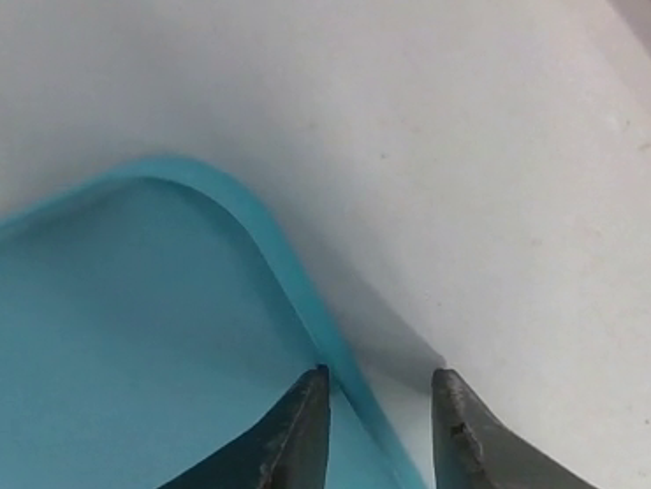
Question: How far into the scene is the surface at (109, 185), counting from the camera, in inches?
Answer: 5.6 inches

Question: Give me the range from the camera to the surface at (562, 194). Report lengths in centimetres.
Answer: 12.9 centimetres

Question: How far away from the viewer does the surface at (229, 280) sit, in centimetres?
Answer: 14.7 centimetres

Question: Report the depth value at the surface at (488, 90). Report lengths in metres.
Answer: 0.124 metres

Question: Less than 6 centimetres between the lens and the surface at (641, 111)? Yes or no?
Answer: no

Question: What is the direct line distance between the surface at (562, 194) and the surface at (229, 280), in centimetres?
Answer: 7.0 centimetres

